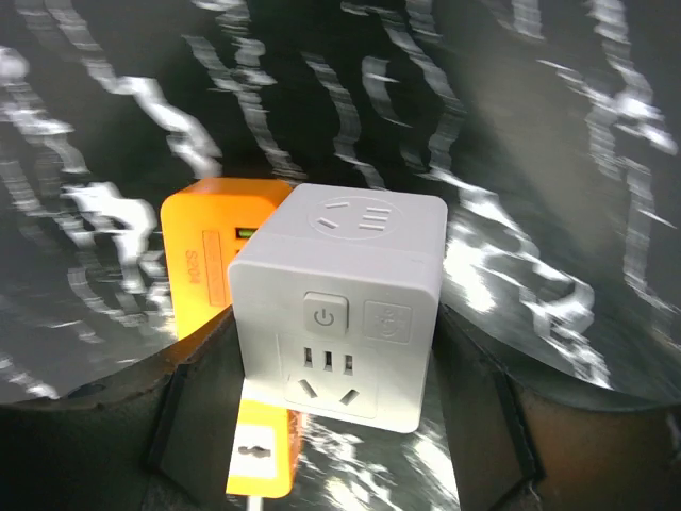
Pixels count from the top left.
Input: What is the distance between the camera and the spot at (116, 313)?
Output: 21.9 centimetres
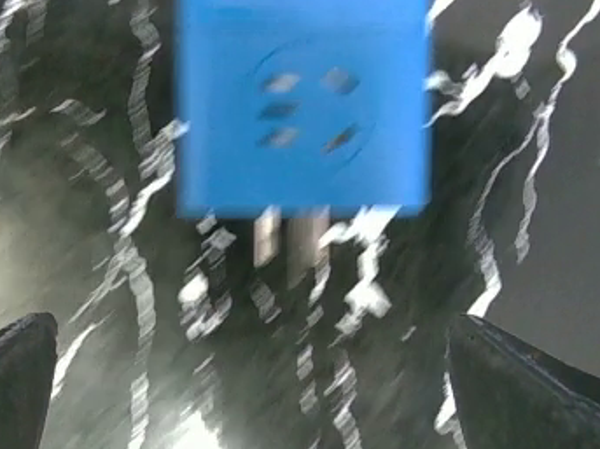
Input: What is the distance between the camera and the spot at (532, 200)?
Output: 23.1 centimetres
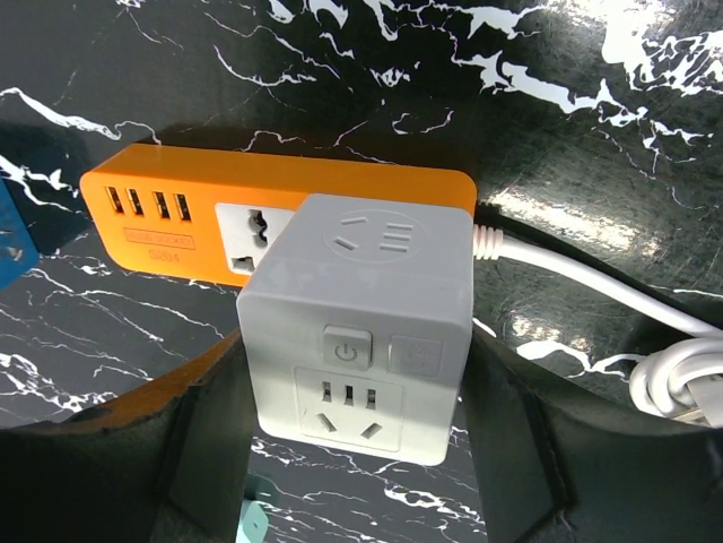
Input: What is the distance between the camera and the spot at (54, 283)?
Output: 26.8 centimetres
